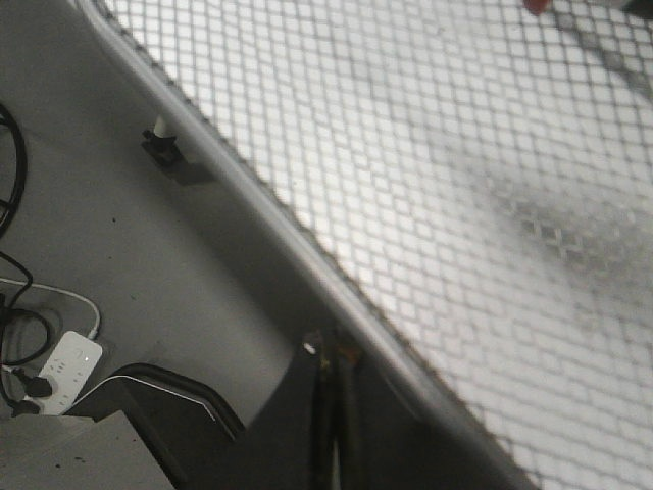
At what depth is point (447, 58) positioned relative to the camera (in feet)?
0.640

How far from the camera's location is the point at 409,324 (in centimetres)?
16.7

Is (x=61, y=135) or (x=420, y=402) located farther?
(x=61, y=135)

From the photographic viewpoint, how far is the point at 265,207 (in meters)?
0.185

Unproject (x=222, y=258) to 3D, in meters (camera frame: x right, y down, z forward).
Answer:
(-0.185, 0.047, 0.926)

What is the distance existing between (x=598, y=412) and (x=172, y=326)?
0.826 metres

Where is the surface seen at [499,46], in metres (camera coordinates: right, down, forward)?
(0.068, -0.072, 0.196)

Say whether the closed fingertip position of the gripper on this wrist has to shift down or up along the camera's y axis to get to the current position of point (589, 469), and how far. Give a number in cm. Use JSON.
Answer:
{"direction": "down", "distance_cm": 3.9}

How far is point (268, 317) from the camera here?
35.16 inches

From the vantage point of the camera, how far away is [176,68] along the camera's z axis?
0.198 metres

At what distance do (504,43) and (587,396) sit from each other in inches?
5.15

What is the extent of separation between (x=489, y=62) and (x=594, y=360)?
0.371 feet

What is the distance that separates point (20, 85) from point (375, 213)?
114.9 centimetres

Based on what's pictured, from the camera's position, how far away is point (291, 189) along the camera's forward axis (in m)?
0.182

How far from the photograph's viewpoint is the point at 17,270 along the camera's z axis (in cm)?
94.5

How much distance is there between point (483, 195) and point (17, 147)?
1.088 m

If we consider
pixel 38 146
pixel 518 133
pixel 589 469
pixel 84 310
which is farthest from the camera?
pixel 38 146

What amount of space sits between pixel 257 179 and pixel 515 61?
0.355ft

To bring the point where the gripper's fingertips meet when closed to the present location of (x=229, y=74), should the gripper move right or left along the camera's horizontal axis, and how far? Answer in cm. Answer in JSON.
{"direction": "left", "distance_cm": 4.0}

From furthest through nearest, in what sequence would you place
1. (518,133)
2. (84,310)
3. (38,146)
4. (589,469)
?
(38,146), (84,310), (518,133), (589,469)

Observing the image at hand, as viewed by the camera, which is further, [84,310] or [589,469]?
[84,310]

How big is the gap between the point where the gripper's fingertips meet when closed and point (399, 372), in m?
0.058

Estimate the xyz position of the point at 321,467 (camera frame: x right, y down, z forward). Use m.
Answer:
(0.000, 0.033, 0.071)

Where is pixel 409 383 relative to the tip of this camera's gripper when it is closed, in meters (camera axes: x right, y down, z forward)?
(0.026, 0.018, 0.051)

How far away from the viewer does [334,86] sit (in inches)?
7.62

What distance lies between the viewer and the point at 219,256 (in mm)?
927

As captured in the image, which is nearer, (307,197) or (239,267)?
(307,197)
